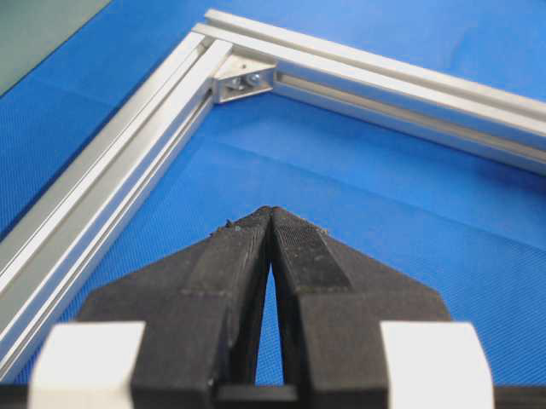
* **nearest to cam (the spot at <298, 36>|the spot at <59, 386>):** the spot at <59, 386>
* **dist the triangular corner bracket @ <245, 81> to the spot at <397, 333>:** 10.9 inches
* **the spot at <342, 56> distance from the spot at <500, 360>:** 7.2 inches
